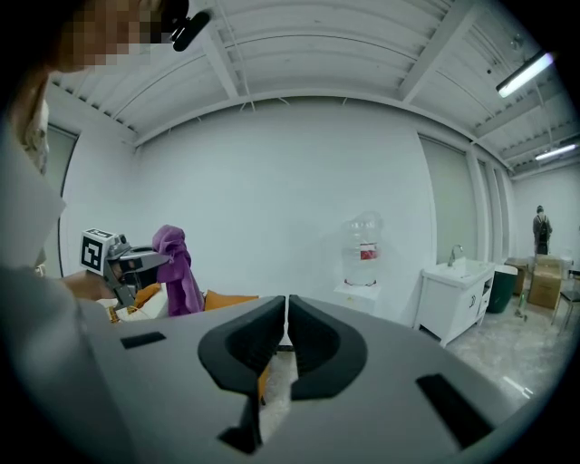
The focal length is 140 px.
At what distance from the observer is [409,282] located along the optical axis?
1.118 m

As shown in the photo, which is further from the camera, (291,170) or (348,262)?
(291,170)

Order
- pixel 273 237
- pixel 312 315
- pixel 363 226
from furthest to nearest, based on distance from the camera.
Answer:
pixel 273 237
pixel 363 226
pixel 312 315

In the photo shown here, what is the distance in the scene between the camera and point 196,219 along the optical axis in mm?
1249

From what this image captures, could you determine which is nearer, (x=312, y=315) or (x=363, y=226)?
(x=312, y=315)

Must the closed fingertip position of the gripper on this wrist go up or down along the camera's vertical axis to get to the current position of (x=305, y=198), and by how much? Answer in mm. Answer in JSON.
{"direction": "up", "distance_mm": 330}

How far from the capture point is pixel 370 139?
1203mm

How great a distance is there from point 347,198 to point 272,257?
34.46 inches

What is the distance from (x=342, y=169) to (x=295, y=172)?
0.446m

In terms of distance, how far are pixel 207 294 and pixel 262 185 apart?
1.146 m

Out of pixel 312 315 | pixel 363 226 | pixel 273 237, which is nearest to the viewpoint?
pixel 312 315

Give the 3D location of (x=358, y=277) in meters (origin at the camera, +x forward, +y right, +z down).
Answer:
(0.833, 0.444, 0.322)

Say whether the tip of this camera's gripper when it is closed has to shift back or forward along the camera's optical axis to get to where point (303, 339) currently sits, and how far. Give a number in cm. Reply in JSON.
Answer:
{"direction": "back", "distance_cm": 2.7}

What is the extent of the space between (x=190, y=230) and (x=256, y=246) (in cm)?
75.8

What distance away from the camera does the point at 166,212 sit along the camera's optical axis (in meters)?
1.276

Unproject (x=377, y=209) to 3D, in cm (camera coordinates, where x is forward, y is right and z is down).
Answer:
(116.9, 81.2, -19.0)

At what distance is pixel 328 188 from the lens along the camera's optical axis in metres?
1.199

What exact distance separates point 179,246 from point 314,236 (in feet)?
3.425

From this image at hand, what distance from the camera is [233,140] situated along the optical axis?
126.8 centimetres

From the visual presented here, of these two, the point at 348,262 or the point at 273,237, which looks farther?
the point at 273,237

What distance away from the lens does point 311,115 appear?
1.240 metres

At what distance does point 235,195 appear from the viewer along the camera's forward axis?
1238 mm

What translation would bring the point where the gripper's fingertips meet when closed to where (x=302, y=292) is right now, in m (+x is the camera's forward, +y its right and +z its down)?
(1.062, 0.099, 0.514)

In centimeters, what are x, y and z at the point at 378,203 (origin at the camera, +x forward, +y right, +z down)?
(117.1, 82.7, -25.2)

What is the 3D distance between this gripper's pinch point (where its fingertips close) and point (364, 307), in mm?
897

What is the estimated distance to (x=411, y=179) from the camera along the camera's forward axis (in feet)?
3.815

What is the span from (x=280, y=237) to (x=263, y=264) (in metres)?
0.286
